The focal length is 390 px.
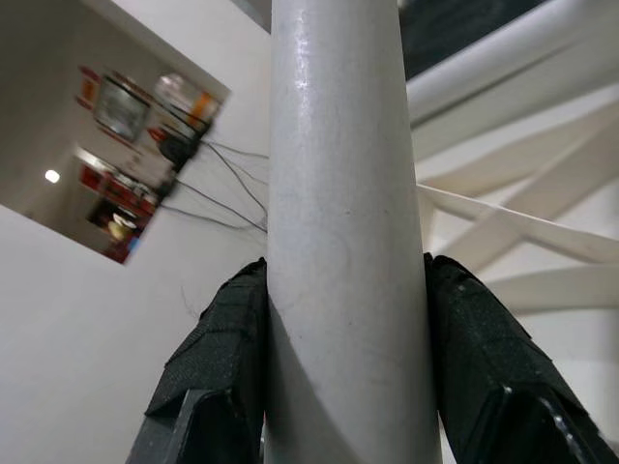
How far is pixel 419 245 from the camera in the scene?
0.287ft

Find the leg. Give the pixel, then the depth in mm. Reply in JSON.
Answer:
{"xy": [338, 192], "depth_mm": 82}

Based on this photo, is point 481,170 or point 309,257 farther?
point 481,170

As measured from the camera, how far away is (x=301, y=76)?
0.091 m

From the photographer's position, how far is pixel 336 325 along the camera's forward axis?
75mm

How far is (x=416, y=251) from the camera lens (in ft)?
0.279

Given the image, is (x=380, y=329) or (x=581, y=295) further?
(x=581, y=295)

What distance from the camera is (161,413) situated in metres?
0.061

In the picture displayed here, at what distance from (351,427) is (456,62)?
0.289 meters

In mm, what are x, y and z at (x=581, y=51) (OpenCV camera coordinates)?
(150, -98, 216)

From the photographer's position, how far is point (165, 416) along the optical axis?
6.1 centimetres

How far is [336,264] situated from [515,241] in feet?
0.552

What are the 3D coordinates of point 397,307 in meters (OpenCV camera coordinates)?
(0.017, 0.015, 0.078)

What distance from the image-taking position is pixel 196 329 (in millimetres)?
73

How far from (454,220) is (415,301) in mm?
194

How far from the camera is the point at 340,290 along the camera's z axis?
0.251 ft

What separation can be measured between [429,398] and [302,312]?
0.031m

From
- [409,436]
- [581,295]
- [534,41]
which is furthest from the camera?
[534,41]
